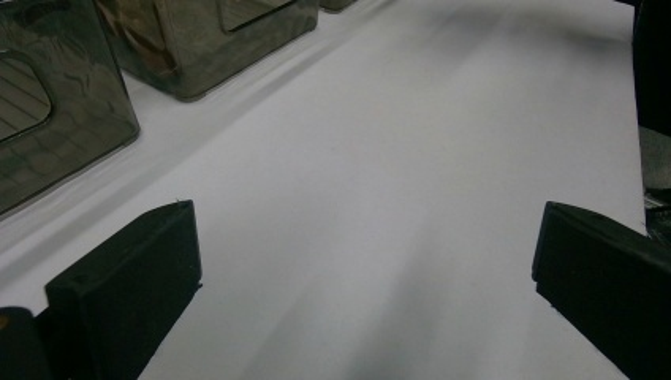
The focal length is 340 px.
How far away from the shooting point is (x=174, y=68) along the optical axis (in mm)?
194

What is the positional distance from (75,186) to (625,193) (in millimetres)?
303

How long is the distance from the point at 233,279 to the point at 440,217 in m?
0.105

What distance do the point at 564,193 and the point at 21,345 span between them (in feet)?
0.770

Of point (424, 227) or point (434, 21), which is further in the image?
point (434, 21)

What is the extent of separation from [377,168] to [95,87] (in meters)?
0.143

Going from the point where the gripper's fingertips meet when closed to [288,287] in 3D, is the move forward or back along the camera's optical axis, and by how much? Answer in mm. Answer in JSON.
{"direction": "forward", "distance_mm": 30}

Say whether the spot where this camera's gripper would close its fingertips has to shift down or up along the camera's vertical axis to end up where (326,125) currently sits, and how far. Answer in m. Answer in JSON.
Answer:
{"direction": "up", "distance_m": 0.047}

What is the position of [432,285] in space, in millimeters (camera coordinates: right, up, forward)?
(43, -42, 152)

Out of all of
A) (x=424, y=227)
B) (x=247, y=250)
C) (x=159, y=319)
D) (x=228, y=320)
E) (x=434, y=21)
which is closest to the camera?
(x=159, y=319)

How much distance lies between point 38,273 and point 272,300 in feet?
0.304

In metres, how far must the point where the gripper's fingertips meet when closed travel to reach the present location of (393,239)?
0.057

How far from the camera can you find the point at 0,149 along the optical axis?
13.5 cm

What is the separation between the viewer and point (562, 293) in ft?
0.246

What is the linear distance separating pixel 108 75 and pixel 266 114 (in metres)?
0.084

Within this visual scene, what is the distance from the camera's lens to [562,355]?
138mm

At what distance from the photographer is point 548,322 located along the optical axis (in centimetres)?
14.7

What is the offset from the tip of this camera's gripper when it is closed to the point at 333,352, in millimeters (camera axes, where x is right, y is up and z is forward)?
(-11, -53, 15)

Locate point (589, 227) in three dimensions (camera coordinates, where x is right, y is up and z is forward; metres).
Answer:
(0.051, -0.007, 0.068)

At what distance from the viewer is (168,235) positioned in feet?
0.237

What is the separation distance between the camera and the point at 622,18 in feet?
1.332

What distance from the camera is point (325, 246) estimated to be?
158 millimetres

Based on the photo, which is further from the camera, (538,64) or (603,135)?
(538,64)

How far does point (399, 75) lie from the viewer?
0.866 ft

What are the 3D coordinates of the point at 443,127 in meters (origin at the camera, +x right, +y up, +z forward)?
(0.072, 0.042, 0.228)

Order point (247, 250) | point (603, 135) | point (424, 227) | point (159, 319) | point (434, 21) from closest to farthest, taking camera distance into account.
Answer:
point (159, 319) < point (247, 250) < point (424, 227) < point (603, 135) < point (434, 21)

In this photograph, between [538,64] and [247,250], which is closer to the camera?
[247,250]
